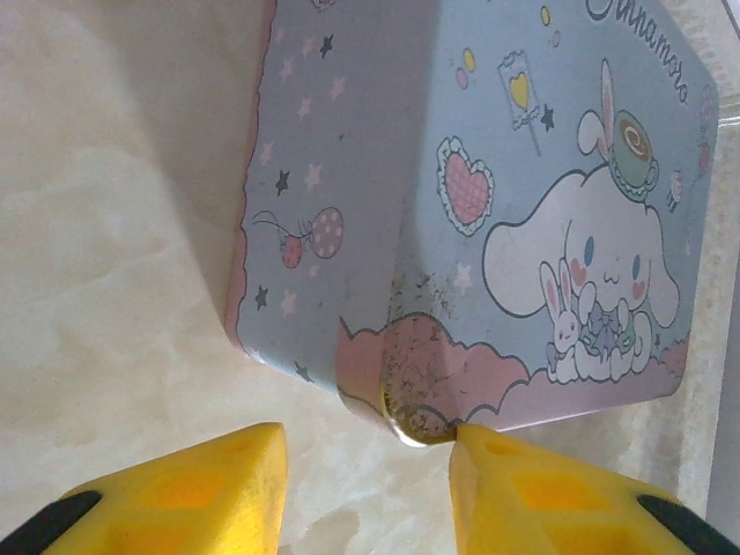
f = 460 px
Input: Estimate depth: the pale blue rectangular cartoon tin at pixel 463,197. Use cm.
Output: 8.8 cm
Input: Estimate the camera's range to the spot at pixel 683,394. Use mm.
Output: 444 mm
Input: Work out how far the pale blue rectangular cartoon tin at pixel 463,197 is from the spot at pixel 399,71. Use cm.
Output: 2.6 cm
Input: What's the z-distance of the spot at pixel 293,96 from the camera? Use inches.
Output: 4.5 in
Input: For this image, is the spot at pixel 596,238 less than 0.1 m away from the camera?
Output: no
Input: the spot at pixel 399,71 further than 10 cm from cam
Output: no
